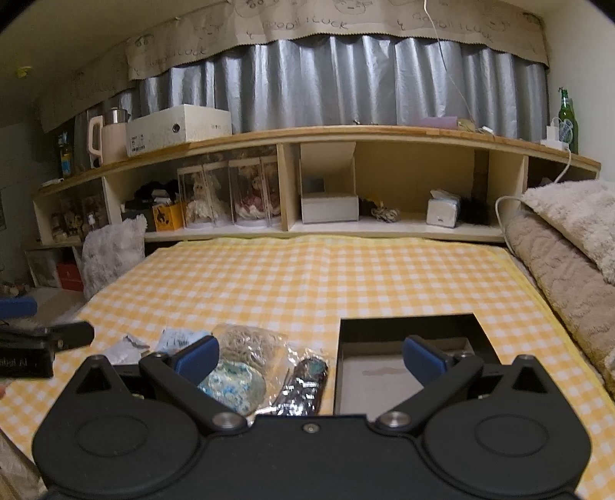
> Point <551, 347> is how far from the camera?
Approximately 35.3 centimetres.
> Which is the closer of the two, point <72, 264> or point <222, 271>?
The closer one is point <222, 271>.
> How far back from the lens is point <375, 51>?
Depth: 80.3 centimetres.
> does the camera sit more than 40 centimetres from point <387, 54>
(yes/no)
Yes
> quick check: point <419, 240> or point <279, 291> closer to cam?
Point <279, 291>.
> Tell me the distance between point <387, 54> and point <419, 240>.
Close to 71.0 centimetres.
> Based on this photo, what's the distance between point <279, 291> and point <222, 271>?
Around 17.2 centimetres.
